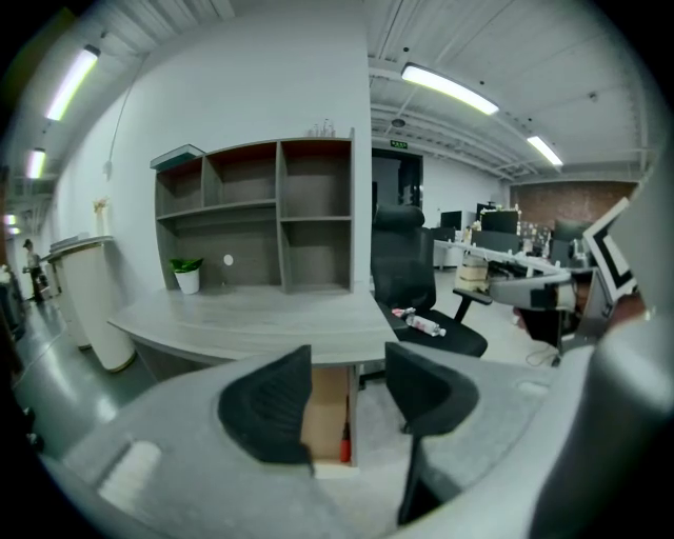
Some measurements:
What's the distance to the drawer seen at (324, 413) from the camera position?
31 cm
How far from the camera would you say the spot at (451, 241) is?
240 cm
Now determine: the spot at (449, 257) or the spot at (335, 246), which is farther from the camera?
the spot at (449, 257)
